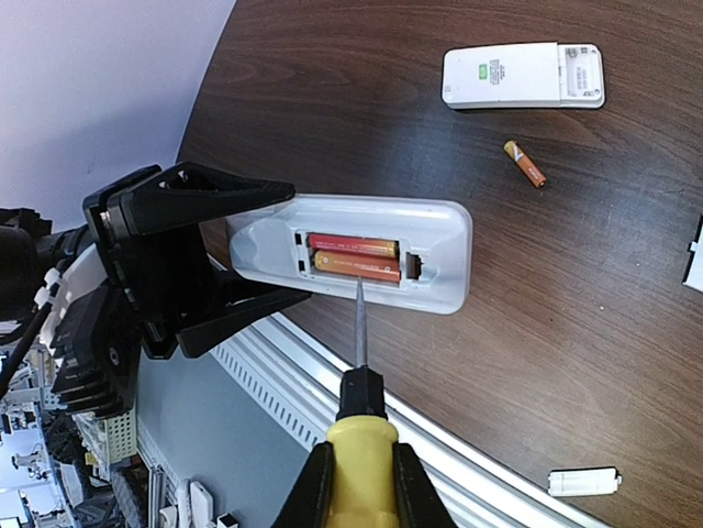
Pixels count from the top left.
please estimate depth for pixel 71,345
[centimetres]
9.6 centimetres
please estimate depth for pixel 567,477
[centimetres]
23.4 centimetres
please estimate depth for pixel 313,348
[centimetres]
39.2 centimetres
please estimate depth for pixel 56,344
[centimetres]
9.9 centimetres
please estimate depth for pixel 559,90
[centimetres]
23.7 centimetres
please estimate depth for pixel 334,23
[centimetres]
39.3 centimetres
